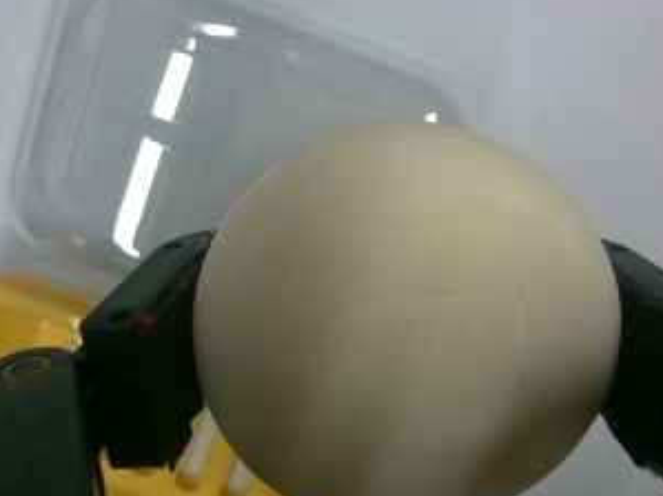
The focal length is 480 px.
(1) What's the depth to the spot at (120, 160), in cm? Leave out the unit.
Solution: 16.7
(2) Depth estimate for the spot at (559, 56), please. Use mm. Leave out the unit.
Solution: 152
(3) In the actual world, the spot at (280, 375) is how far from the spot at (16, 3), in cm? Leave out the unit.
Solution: 16.7
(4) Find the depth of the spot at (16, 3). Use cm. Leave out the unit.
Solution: 15.9
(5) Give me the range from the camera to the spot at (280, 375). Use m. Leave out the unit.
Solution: 0.061
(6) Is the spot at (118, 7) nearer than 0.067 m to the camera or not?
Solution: No
